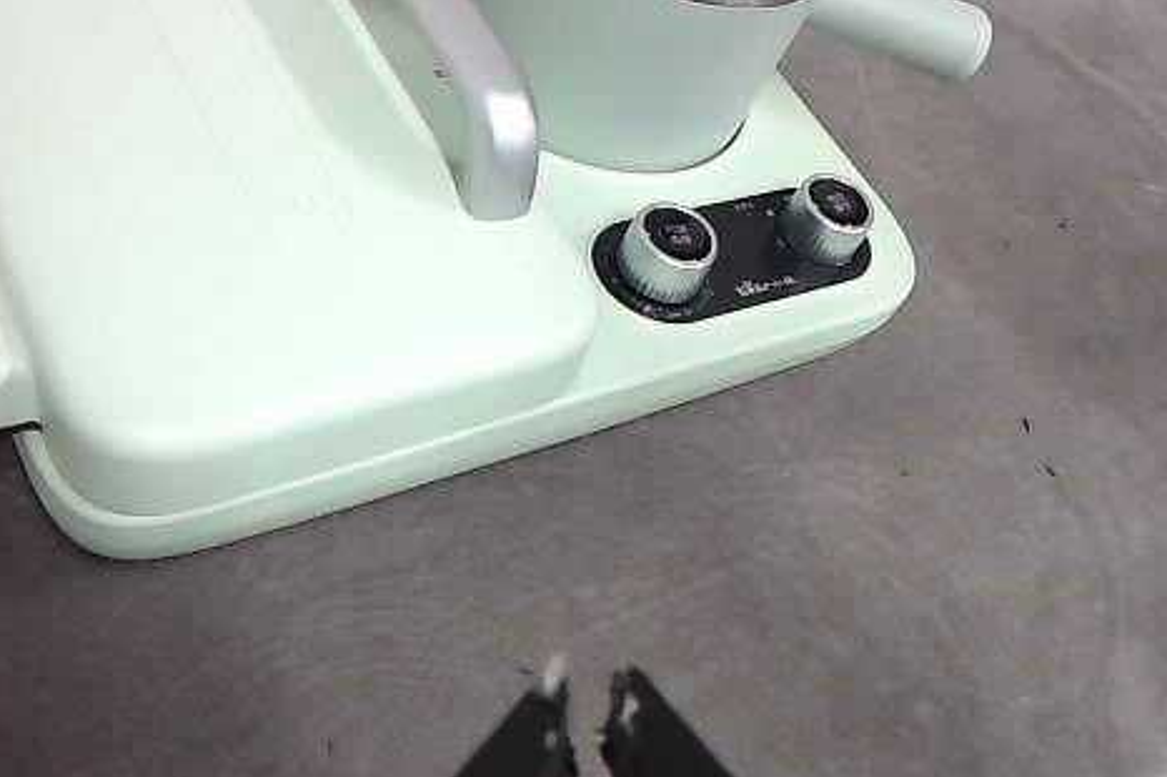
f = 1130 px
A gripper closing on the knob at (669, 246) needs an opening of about 32 millimeters.
